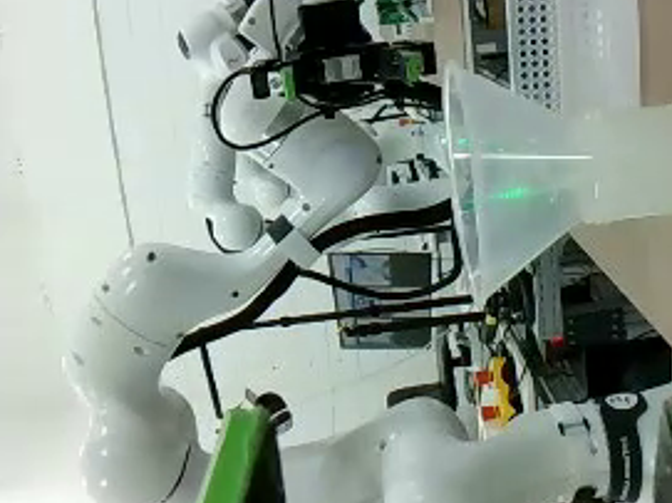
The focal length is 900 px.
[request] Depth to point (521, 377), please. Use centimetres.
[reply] About 213.5 cm
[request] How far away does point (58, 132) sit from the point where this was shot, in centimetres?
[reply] About 477.6 cm
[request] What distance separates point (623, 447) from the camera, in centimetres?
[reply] About 92.3 cm
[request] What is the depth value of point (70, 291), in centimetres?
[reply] About 507.5 cm
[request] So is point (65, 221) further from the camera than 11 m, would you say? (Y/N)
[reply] N
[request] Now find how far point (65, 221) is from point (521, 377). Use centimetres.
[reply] About 347.6 cm
